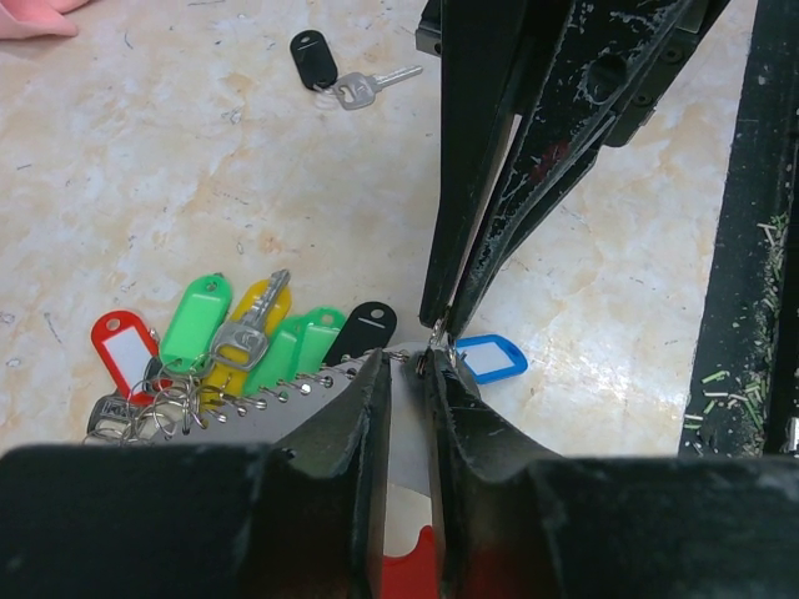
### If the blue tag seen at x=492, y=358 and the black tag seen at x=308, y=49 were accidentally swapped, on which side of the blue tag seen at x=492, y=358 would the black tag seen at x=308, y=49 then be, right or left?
Right.

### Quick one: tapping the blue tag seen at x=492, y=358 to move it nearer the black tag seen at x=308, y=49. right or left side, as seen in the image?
Right.

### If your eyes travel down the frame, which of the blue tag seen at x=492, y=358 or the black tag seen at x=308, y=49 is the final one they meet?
The blue tag.

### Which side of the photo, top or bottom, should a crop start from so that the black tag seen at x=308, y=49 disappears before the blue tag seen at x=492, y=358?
Top.

